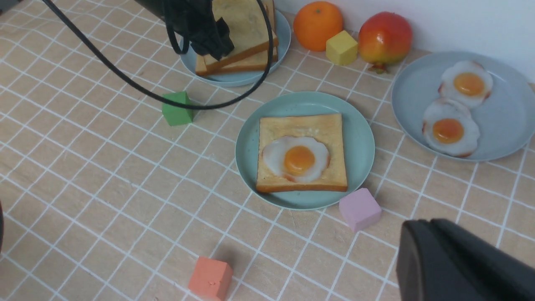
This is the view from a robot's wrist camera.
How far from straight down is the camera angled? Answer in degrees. 33
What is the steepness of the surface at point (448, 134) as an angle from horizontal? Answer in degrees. 11
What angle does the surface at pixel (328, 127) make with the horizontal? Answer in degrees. 2
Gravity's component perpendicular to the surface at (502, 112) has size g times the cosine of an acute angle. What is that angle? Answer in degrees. 2
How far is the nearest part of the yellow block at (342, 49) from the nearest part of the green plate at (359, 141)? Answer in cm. 7.0
